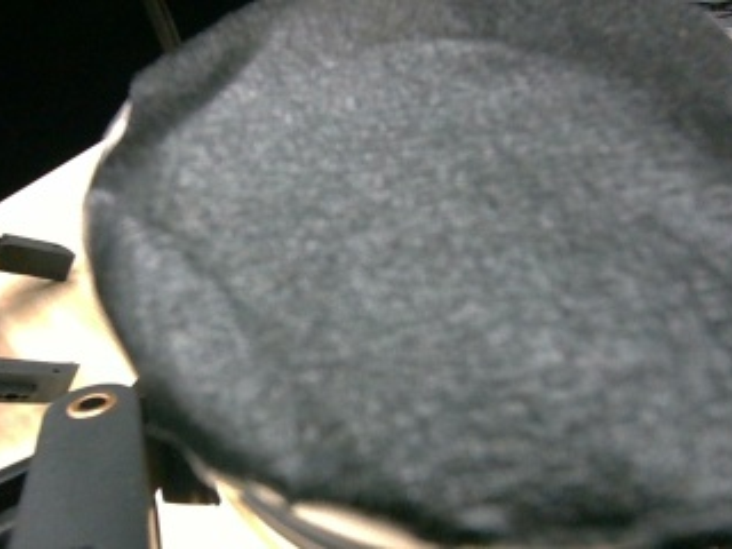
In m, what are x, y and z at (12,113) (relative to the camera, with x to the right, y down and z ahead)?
(-0.755, -0.345, 1.056)

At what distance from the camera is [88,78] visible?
111.2 cm

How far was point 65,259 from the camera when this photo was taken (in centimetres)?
31.2

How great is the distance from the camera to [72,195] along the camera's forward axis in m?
0.384

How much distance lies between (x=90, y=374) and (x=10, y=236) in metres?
0.104

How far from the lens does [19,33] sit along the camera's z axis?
3.251 ft

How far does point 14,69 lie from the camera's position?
101.7 centimetres

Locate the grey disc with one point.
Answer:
(479, 264)

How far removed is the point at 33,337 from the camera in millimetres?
292

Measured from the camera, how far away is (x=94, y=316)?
0.295 meters

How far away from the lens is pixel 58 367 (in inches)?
9.71

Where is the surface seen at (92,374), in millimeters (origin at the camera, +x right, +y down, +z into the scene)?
(-148, 54, 269)
